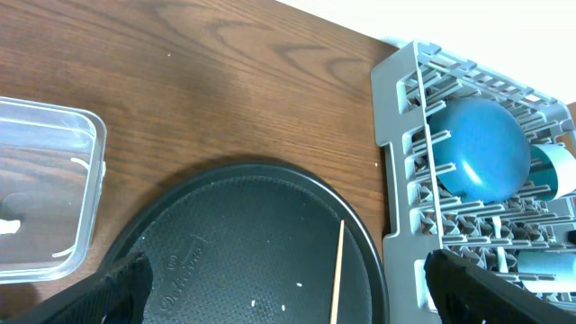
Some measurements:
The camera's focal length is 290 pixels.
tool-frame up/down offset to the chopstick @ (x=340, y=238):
Down by 21.0 centimetres.
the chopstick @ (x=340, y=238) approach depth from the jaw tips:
25.9 centimetres.
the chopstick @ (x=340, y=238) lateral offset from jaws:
Right by 7.3 centimetres.
